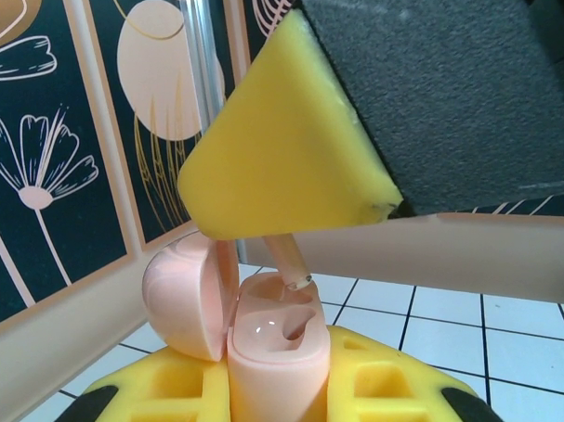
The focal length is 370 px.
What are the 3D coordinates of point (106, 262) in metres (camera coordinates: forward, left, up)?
(0.574, 0.278, -0.083)

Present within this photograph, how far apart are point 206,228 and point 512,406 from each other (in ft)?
1.494

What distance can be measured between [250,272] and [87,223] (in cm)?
32.2

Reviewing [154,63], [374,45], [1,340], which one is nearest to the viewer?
[374,45]

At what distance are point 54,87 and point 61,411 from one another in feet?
1.379

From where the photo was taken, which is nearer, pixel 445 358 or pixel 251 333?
pixel 251 333

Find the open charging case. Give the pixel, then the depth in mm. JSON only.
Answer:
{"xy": [276, 353], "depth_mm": 69}

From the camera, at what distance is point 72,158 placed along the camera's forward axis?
0.518 metres

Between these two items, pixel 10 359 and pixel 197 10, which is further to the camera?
pixel 197 10

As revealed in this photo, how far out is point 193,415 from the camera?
6.2 cm

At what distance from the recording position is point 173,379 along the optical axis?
0.247 ft

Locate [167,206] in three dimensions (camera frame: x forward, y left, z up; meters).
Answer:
(0.694, 0.217, 0.009)

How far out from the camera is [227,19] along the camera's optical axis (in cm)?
70.7

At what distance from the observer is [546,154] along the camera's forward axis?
0.178ft

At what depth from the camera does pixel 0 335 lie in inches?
17.32

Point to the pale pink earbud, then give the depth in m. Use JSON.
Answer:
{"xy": [289, 259], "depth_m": 0.079}

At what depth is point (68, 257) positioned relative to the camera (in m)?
0.516

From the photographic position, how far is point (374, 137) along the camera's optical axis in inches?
2.05

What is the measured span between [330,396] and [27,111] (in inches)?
21.35
